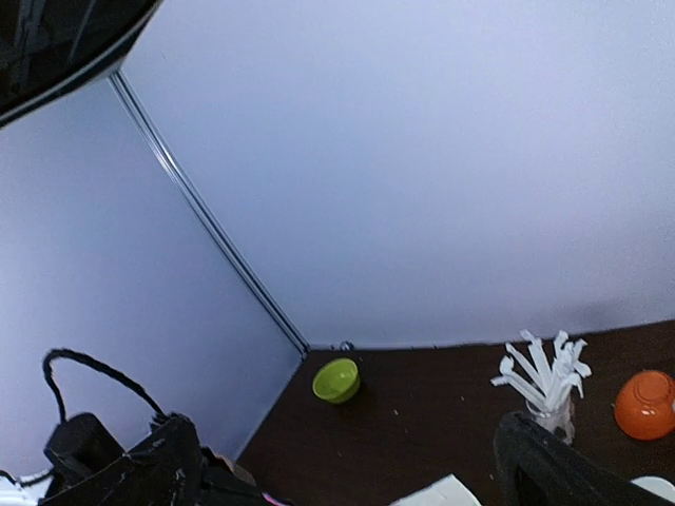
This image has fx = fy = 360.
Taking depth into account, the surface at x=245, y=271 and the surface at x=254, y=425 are 424 mm apart.
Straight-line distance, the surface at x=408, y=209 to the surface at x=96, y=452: 568 mm.
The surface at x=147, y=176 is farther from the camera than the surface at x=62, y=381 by 237 mm.
